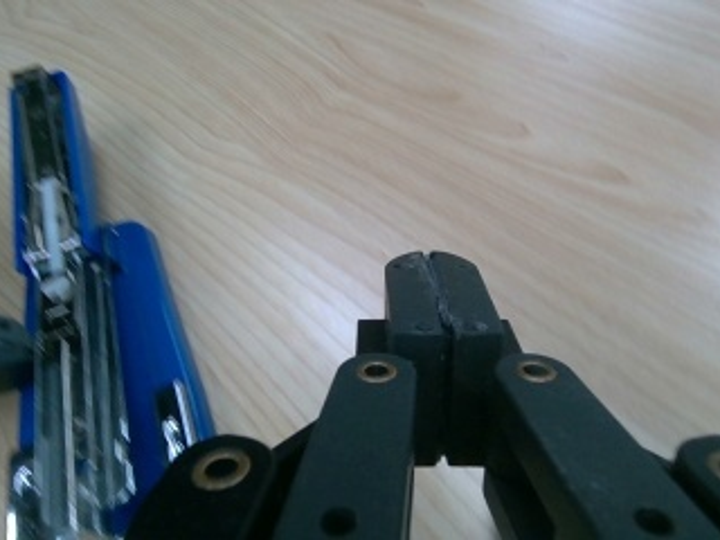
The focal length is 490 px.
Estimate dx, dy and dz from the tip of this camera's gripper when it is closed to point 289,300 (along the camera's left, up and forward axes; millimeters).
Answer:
(42, -3, 75)

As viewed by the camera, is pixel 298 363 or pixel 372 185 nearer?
pixel 298 363

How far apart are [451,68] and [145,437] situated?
223 mm

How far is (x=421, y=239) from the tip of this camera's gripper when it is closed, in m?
0.09

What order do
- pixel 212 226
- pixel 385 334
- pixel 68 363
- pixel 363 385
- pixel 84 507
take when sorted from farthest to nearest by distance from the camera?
pixel 212 226
pixel 68 363
pixel 84 507
pixel 385 334
pixel 363 385

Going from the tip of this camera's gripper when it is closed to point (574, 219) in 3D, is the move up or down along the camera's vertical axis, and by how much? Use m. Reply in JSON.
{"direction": "up", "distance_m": 0.029}

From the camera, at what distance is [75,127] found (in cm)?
21.3

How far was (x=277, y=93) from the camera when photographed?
0.861ft

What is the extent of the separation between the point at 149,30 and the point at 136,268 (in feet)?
0.67

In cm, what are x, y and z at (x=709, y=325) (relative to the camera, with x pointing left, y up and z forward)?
(-12.0, -1.9, 16.0)

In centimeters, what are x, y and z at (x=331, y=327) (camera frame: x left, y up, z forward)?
(1.0, -2.1, 17.8)

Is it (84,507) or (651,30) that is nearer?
(84,507)

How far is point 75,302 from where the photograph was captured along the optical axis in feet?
0.53

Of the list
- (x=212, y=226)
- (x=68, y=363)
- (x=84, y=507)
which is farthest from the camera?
(x=212, y=226)

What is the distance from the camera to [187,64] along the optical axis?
29.0cm

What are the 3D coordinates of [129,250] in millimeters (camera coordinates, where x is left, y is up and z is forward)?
(90, 7, 197)

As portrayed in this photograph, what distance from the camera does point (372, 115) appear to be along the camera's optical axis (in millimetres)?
243

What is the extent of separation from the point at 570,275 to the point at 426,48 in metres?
0.16

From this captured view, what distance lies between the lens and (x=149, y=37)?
1.027 feet

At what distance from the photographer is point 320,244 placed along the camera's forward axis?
200mm

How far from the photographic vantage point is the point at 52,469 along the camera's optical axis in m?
0.14

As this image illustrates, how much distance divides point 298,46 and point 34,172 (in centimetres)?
15.7

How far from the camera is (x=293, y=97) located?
0.851 ft

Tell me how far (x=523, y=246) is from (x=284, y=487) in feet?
0.49

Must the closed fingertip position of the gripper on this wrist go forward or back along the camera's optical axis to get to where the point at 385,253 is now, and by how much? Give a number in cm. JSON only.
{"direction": "forward", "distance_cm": 8.2}

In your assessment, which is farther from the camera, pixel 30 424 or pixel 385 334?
pixel 30 424

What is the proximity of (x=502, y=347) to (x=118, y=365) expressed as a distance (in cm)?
12.3
